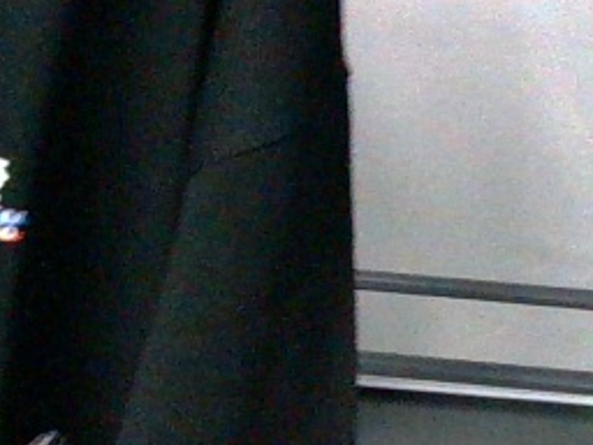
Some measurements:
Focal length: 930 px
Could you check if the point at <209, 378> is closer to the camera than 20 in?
yes
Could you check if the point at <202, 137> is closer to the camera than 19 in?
yes
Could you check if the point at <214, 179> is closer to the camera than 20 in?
yes
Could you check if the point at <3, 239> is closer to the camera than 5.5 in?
no
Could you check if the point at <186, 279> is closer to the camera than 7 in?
no
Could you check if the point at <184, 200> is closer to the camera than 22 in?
yes
